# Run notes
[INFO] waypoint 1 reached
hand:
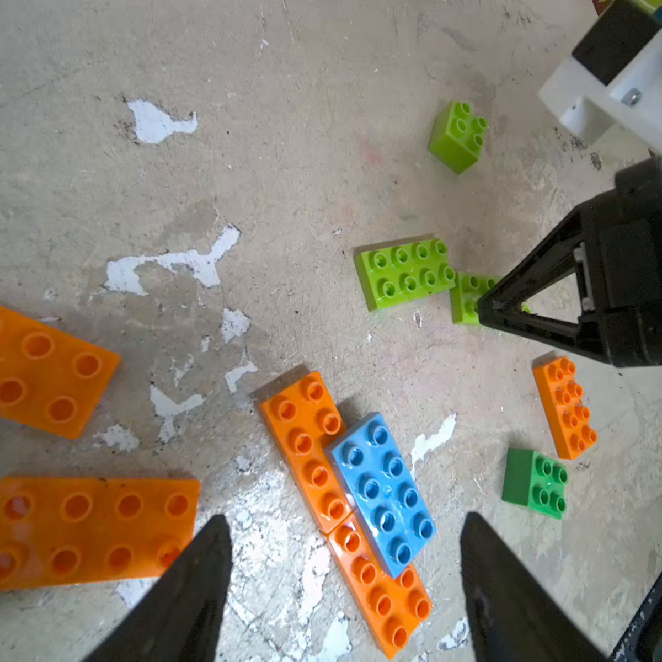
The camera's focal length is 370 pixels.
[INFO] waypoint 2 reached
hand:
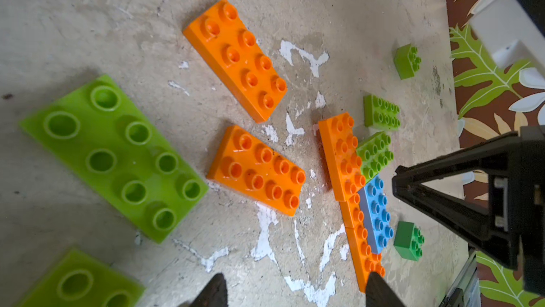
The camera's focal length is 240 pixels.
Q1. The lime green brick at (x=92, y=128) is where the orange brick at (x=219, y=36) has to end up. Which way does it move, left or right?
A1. Left

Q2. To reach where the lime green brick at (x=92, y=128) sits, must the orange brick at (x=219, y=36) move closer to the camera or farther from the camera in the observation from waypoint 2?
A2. Closer

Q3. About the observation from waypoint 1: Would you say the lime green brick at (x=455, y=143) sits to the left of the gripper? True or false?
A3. False

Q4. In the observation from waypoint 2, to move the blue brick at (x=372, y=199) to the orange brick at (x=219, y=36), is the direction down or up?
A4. Up

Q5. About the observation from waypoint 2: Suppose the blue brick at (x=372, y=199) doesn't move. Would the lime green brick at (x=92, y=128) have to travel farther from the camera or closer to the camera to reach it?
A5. Farther

